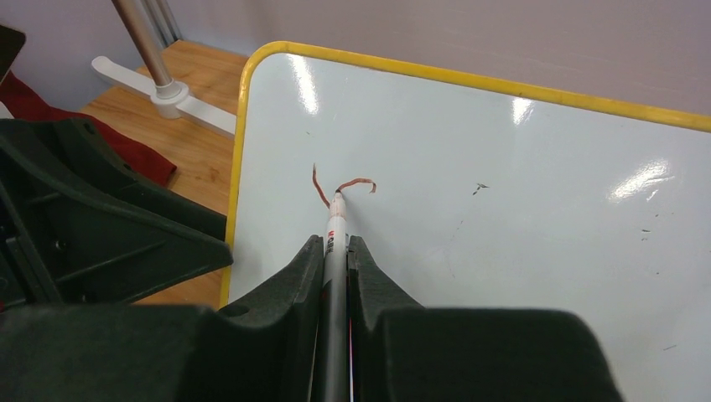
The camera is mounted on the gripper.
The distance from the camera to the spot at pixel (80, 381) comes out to 3 centimetres.
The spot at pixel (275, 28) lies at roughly 58 centimetres from the camera.
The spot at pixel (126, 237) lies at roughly 18 centimetres from the camera.
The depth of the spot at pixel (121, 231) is 18 centimetres.
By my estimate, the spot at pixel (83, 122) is 21 centimetres from the camera.
